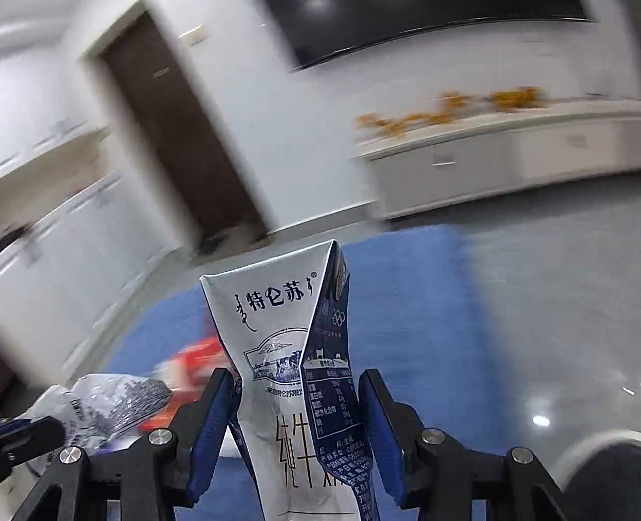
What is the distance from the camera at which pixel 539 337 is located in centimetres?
69.2

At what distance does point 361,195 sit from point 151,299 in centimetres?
159.1

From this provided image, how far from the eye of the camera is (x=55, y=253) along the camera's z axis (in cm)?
144.9

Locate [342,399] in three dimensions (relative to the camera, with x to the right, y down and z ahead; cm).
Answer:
(0.8, 4.4, 9.5)

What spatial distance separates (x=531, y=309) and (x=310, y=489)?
93.9cm

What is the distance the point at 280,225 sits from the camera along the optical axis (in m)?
1.768

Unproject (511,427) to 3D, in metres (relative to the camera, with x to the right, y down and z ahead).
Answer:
(0.138, 0.111, 0.169)

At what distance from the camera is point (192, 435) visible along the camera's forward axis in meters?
0.065

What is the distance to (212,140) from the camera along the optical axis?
2.134 metres

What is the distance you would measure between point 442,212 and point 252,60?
1.154 m

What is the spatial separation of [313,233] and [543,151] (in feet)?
4.101

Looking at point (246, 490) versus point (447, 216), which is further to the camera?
point (447, 216)

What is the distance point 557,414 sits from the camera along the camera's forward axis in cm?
50.0

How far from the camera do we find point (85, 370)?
57.29 inches

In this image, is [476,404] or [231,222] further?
[231,222]

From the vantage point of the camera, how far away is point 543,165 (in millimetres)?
1043

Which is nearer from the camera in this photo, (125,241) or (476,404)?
(476,404)
